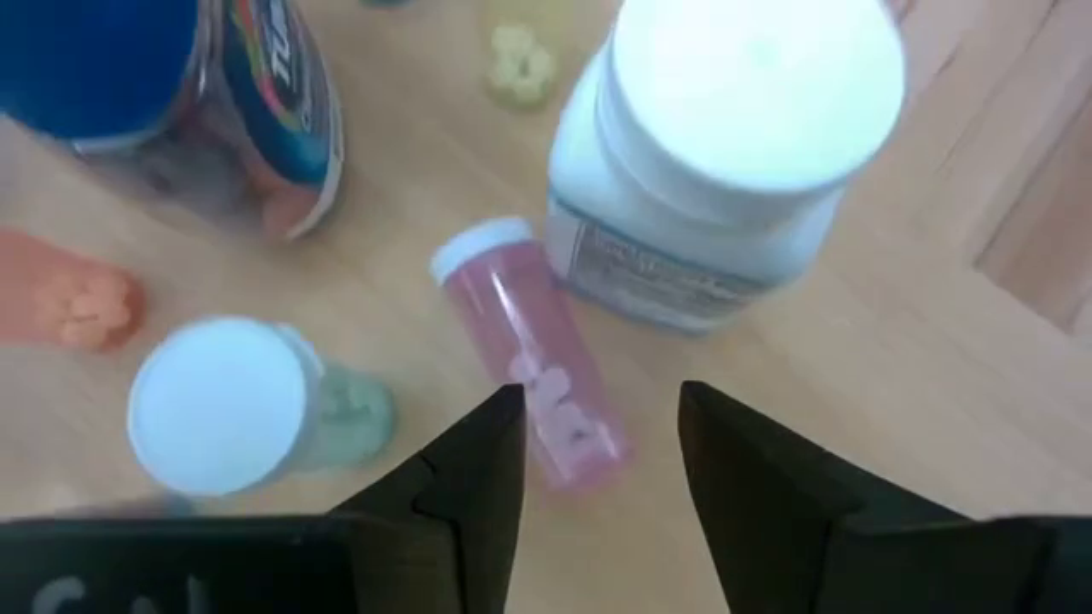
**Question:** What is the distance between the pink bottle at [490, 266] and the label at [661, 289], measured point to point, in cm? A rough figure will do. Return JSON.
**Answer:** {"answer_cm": 5}

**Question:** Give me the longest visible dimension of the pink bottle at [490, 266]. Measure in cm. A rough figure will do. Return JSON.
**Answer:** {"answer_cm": 7}

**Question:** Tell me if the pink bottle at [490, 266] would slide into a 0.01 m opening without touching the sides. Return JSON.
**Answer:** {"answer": false}

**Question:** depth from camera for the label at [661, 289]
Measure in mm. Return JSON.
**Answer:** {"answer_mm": 112}

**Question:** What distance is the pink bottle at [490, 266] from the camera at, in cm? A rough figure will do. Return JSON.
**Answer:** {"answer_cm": 14}

